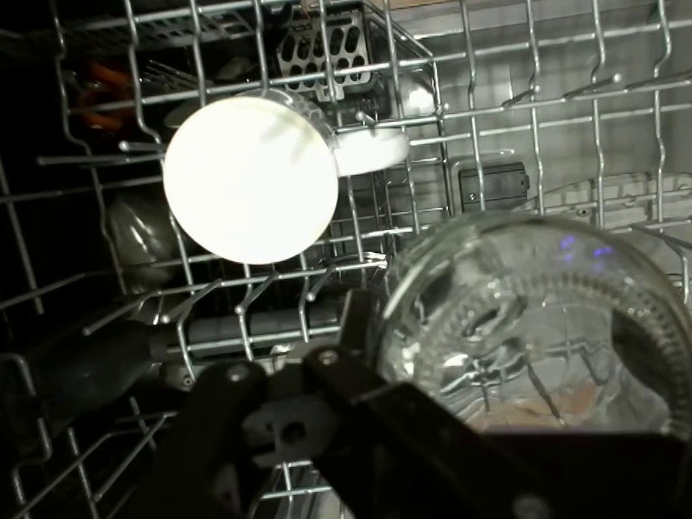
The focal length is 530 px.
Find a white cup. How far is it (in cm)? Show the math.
Location: (252, 180)
Endpoints: (218, 100), (329, 220)
Apparent size = sqrt((329 - 218)**2 + (220 - 100)**2) = 163 px
Real size ~ 7.4 cm
Distance = focal length * real size / apparent size = 530 * 7.4 / 163 = 24.1 cm
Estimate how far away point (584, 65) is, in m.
0.710
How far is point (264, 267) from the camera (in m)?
0.379
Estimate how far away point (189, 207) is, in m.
0.252
